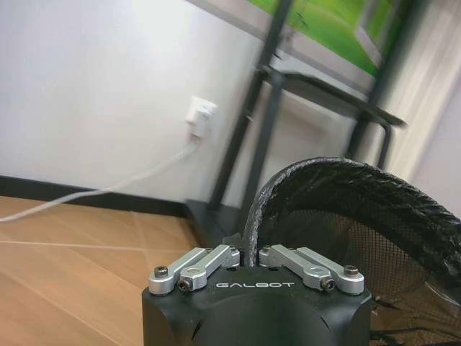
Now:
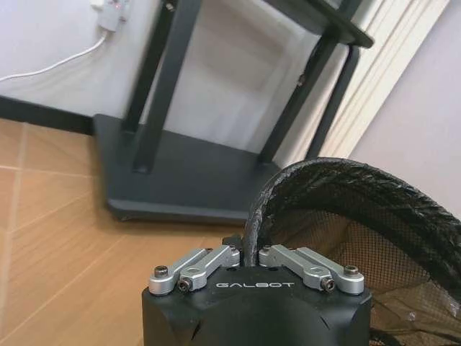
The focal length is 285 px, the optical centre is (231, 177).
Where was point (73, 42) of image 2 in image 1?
[172, 148]
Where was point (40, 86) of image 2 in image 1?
[146, 182]
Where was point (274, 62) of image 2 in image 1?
[317, 142]
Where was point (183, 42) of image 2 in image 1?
[265, 144]
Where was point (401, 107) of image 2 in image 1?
[434, 166]
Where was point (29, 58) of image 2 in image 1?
[142, 163]
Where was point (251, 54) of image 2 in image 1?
[298, 138]
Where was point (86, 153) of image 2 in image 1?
[181, 232]
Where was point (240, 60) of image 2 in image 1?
[290, 144]
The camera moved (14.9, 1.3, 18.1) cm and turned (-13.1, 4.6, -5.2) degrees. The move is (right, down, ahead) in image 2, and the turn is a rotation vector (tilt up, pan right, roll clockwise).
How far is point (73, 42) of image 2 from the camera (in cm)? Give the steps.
Same point in image 1: (172, 148)
Lens distortion: small
Without the rotation = (172, 148) rotated by (13.1, -4.6, 5.2) degrees = (150, 71)
Parallax in x = 150 - 73 = 77 px
Pixels from centre = 150 - 231 = -81 px
Depth = (focal length * move right - pixels from centre * move ahead) / parallax = (285 * 14.9 - (-81) * 18.1) / 77 = (4246.5 - (-1466.1)) / 77 = 5712.6 / 77 = 74.2 cm
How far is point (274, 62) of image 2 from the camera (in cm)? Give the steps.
Same point in image 1: (317, 142)
Lens distortion: small
Without the rotation = (317, 142) rotated by (13.1, -4.6, 5.2) degrees = (302, 82)
Parallax in x = 302 - 274 = 28 px
Pixels from centre = 302 - 231 = 71 px
Depth = (focal length * move right - pixels from centre * move ahead) / parallax = (285 * 14.9 - 71 * 18.1) / 28 = (4246.5 - 1285.1) / 28 = 2961.4 / 28 = 105.8 cm
